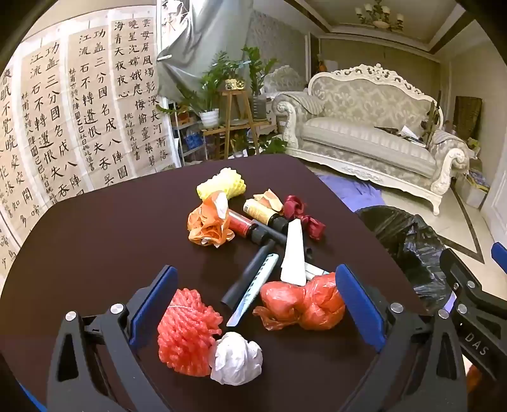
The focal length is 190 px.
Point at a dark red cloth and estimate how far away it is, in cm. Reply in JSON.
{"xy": [293, 206], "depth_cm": 24.3}
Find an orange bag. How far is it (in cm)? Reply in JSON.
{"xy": [316, 305], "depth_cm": 13.8}
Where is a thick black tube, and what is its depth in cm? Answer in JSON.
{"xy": [236, 291], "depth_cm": 17.7}
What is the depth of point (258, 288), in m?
0.170
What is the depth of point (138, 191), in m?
0.360
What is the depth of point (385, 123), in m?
1.532
